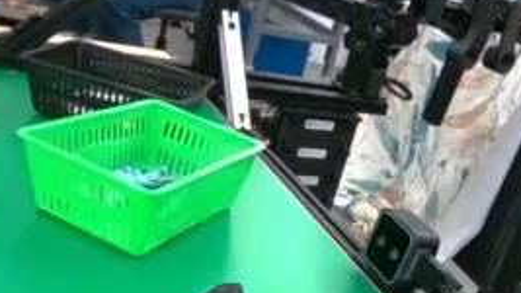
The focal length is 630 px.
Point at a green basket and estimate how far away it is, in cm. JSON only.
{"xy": [145, 133], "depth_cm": 55.7}
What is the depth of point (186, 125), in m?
0.56
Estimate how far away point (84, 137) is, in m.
0.48
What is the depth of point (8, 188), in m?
0.47
